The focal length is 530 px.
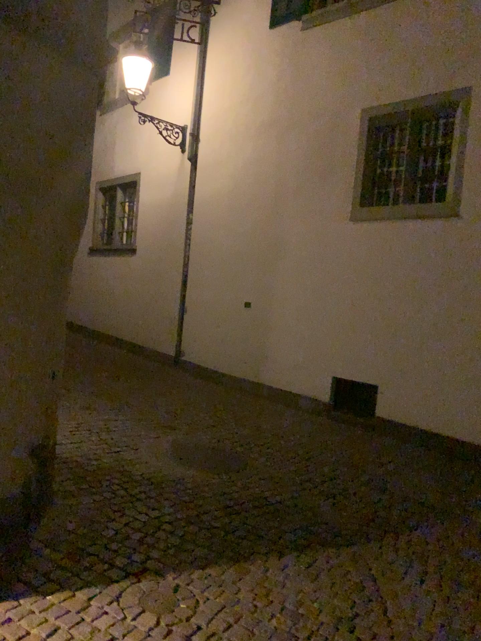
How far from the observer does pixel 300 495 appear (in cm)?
411

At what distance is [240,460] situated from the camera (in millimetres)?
4766

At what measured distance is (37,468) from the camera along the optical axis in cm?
322

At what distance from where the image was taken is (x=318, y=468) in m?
4.77

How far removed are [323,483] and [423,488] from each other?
84cm

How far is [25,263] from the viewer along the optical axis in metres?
3.04

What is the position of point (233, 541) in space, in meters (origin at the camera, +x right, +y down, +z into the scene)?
(-0.04, 1.40, 3.27)

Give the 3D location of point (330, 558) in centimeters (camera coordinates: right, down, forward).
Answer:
(55, 147, 320)

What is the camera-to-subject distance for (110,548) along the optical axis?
3.00 metres

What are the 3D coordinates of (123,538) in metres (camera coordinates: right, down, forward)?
(-0.69, 1.32, 3.12)

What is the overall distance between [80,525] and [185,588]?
85cm

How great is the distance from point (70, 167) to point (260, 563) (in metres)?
2.59

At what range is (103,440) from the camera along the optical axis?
4.66 meters

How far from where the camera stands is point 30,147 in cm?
297

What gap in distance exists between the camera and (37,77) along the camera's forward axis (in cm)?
296

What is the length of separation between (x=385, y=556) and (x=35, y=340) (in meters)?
2.52

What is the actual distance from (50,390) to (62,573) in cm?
104
